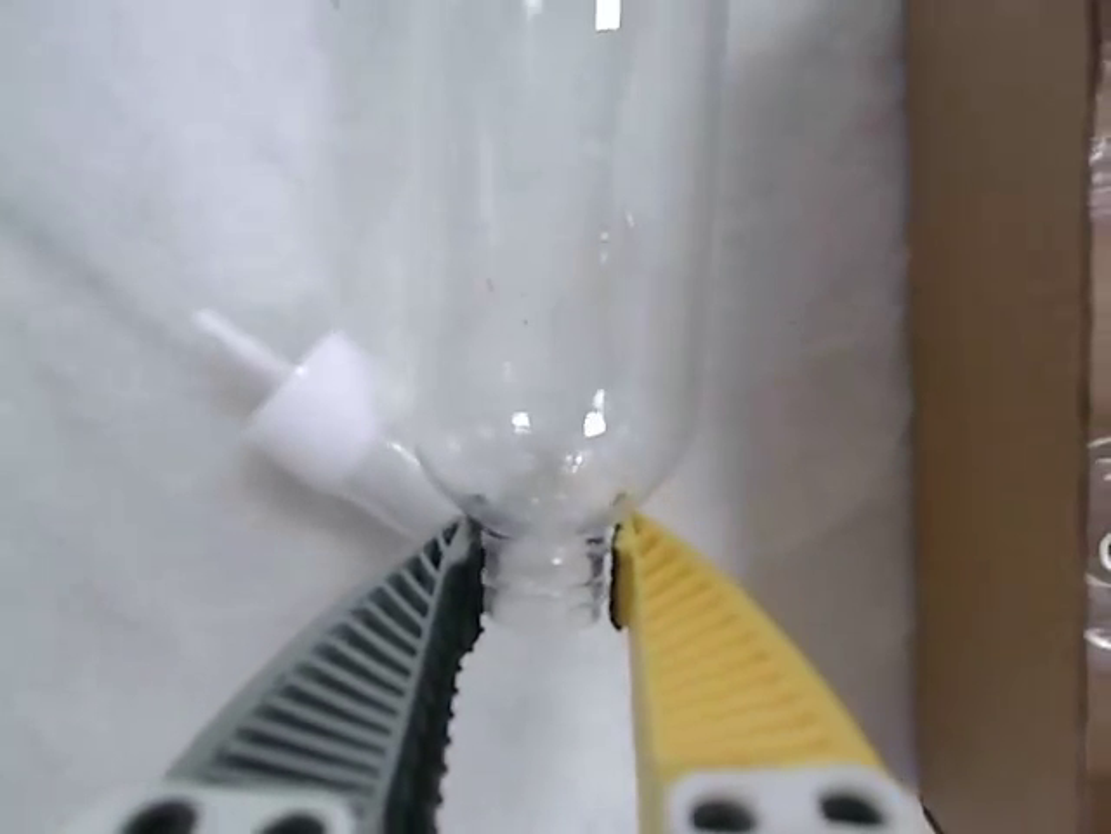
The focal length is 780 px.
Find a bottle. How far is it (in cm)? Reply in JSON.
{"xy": [568, 117], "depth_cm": 13.6}
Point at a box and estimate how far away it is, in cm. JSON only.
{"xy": [1000, 73], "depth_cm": 11.4}
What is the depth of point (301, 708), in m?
0.09
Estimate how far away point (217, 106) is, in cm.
14.4
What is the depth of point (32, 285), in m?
0.15
